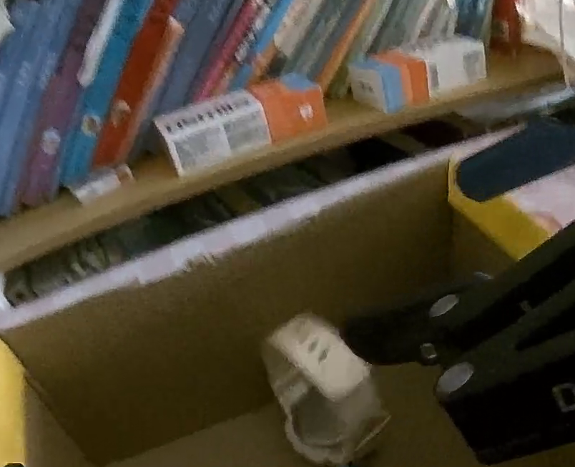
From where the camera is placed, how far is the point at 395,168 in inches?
18.70

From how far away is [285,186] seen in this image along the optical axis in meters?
0.616

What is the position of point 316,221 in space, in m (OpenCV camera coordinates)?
(0.013, -0.006, 0.243)

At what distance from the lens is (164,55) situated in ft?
1.466

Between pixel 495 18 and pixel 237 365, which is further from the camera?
pixel 495 18

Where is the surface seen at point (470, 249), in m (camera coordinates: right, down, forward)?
(0.094, 0.005, 0.261)

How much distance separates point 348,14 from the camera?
1.629 ft

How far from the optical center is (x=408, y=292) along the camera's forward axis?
0.929 feet

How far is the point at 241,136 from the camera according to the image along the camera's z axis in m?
0.460

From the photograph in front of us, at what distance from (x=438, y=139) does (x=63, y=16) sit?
45.7 centimetres

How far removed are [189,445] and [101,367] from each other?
0.260ft

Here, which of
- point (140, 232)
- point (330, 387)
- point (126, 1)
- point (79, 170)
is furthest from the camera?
point (140, 232)

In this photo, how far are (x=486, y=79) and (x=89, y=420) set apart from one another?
1.630ft

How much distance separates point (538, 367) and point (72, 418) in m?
0.237

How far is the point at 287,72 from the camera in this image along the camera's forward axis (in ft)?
1.666

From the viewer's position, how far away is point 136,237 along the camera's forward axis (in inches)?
20.66

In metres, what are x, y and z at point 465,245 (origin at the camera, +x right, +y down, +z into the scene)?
(0.092, 0.003, 0.265)

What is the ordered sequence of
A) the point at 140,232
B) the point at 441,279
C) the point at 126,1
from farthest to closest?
the point at 140,232
the point at 126,1
the point at 441,279

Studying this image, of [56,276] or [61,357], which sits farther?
[56,276]

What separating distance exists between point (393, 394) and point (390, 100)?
0.292 meters

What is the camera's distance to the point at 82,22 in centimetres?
41.4

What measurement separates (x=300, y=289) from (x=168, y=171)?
9.78 inches

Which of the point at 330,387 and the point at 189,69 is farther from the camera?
the point at 189,69
